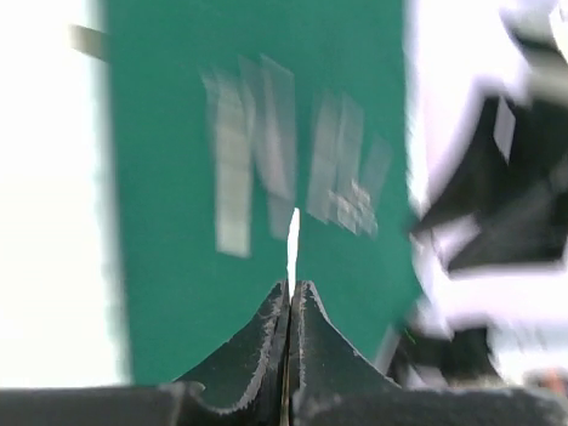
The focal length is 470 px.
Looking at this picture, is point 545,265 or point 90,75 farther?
point 545,265

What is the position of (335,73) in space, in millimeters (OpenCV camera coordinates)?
(51, -137, 462)

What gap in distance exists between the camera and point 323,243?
451mm

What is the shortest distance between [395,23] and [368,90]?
15.0 cm

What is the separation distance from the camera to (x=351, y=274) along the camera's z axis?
52.1 cm

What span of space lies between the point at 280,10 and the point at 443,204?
19.4cm

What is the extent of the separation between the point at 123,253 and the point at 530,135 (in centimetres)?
26.6

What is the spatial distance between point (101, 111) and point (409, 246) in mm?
601

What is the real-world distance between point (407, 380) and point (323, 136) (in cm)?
44.9

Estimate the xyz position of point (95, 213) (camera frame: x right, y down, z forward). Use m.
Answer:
(-0.088, 0.000, 0.228)

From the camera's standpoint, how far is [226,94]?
30.9 cm

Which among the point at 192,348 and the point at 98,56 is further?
the point at 192,348

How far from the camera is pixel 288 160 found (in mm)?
386

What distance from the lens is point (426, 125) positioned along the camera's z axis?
832 millimetres

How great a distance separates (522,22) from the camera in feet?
0.932

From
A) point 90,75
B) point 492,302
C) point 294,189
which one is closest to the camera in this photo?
point 90,75

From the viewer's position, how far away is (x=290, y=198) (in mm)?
392

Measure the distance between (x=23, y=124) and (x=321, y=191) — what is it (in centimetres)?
28.4

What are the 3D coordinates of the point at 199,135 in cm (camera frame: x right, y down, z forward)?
(-5.0, -4.7, 28.9)

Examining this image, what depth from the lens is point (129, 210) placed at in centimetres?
24.4

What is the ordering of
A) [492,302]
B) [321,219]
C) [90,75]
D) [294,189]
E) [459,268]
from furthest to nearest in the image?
[492,302] > [321,219] > [294,189] > [459,268] > [90,75]

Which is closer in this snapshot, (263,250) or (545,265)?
(545,265)

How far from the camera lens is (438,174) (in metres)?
0.857
